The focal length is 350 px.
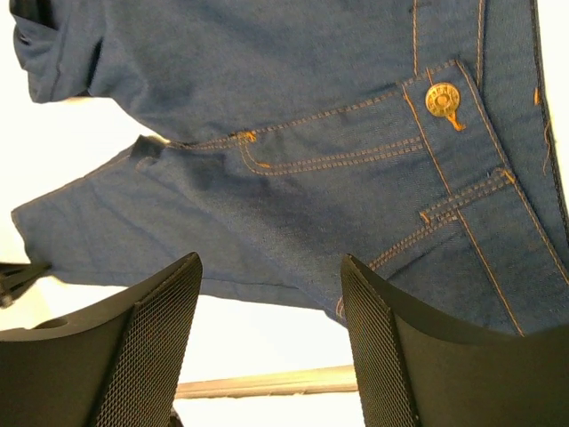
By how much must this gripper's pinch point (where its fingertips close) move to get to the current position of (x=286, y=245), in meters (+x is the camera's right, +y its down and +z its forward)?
(0.008, 0.004, 0.128)

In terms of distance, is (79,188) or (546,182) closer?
(546,182)

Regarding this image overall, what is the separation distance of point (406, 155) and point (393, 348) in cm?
21.1

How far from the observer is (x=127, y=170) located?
46.2cm

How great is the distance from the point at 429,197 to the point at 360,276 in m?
0.174

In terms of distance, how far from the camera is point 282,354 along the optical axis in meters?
0.405

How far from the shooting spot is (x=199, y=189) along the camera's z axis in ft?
1.066

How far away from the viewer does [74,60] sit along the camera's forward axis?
39.4cm

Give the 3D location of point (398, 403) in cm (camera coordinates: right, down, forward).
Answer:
(2.5, 4.0, 7.5)

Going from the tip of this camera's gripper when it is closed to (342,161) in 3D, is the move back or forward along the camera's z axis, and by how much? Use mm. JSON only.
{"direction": "forward", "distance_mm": 142}

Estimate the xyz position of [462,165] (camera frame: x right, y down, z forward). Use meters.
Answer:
(0.125, -0.037, 0.243)

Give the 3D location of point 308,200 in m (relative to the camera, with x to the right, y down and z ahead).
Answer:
(0.021, -0.016, 0.302)

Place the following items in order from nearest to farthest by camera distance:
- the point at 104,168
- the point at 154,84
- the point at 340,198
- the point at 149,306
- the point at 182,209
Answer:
1. the point at 149,306
2. the point at 340,198
3. the point at 154,84
4. the point at 182,209
5. the point at 104,168

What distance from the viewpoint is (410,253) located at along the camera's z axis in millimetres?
279

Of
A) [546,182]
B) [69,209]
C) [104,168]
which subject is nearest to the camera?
[546,182]

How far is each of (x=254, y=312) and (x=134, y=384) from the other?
0.333 meters

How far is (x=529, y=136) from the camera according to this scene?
0.715 ft

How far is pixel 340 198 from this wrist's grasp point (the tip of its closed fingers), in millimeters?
162

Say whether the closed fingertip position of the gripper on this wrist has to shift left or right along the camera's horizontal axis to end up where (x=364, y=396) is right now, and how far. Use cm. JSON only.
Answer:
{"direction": "right", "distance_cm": 3.1}

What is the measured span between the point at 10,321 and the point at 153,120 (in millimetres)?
629

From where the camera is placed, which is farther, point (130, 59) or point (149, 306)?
point (130, 59)

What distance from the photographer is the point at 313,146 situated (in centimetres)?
30.3

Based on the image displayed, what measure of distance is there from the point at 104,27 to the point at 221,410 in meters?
0.511

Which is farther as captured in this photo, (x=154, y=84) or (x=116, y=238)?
(x=116, y=238)

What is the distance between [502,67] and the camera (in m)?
0.215

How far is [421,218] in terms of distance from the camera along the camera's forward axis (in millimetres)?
270

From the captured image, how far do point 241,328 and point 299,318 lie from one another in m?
0.096
